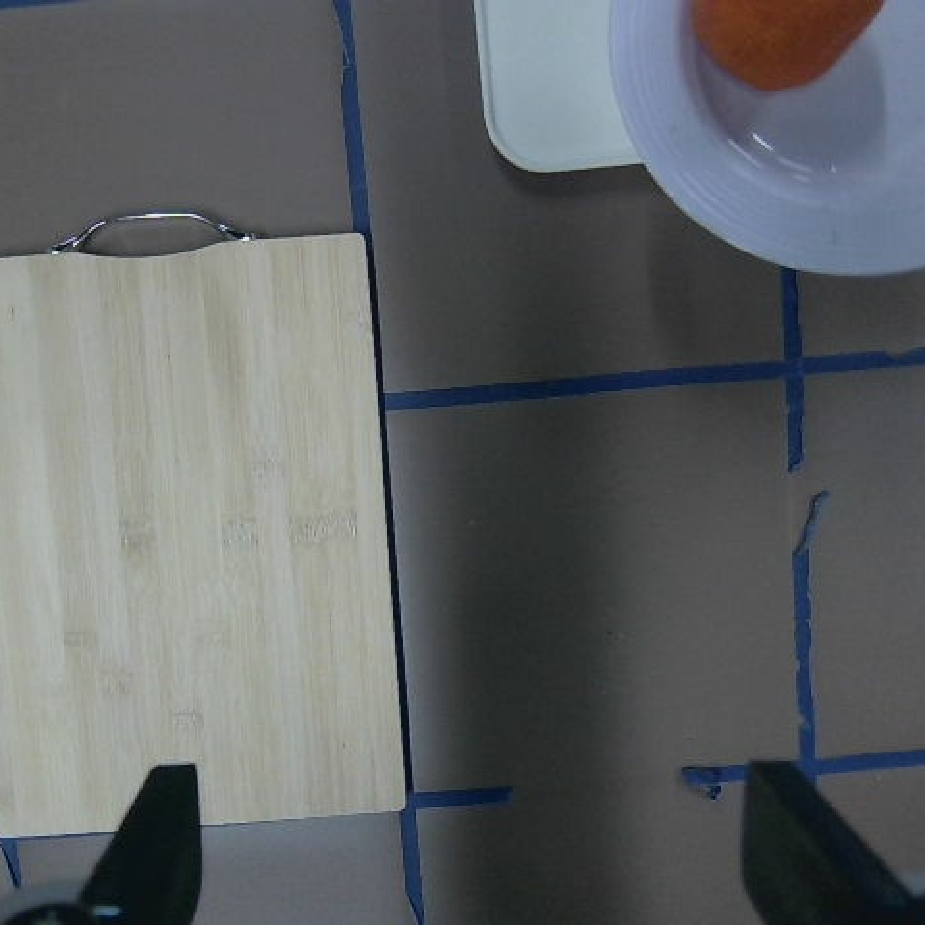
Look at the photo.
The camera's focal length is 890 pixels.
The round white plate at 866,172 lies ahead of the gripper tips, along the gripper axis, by 11.0 inches.
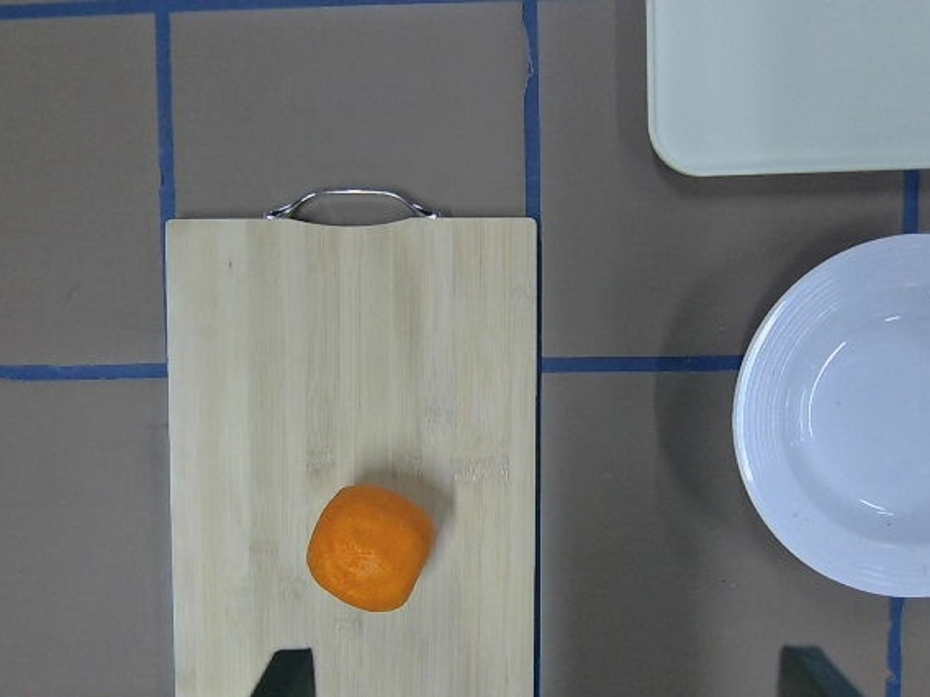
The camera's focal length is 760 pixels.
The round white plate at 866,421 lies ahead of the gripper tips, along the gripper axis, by 13.2 inches.
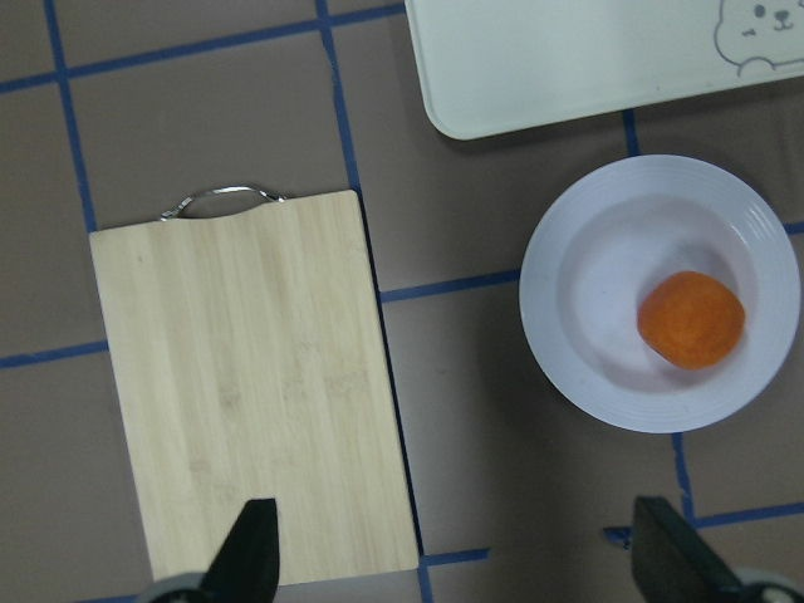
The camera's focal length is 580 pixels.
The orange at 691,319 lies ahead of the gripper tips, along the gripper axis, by 11.4 inches.
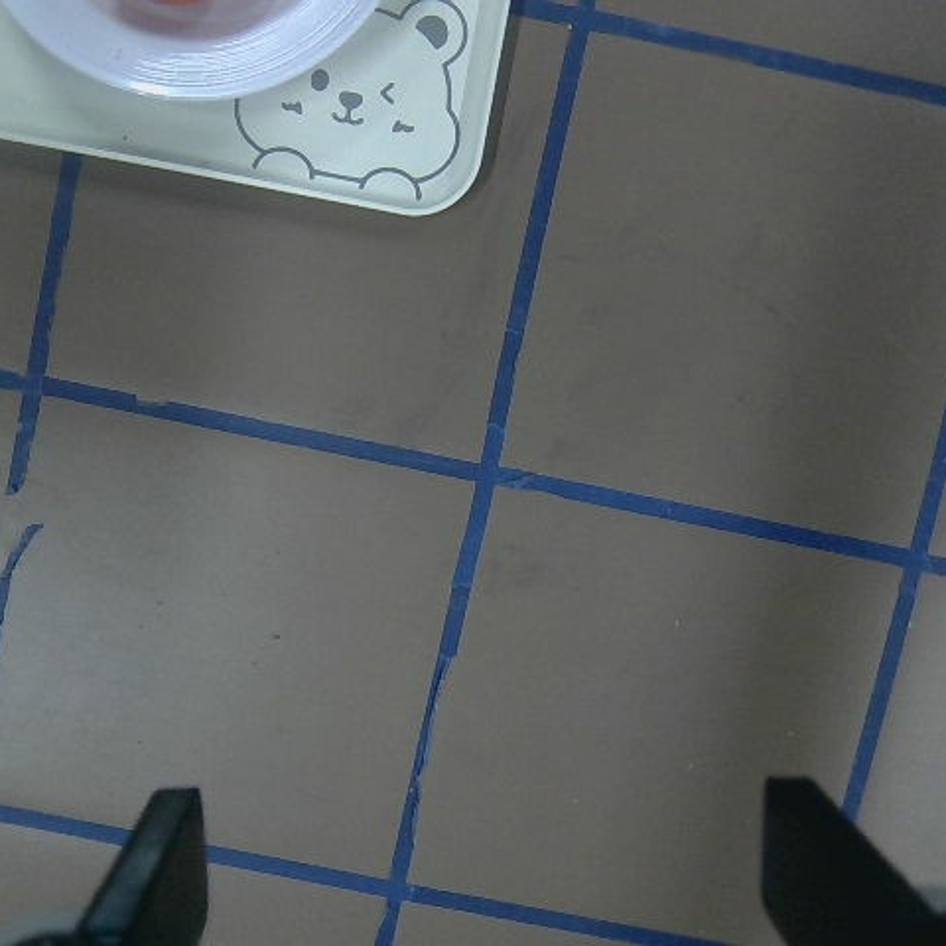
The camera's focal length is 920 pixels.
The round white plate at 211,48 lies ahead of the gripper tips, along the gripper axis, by 12.9 inches.
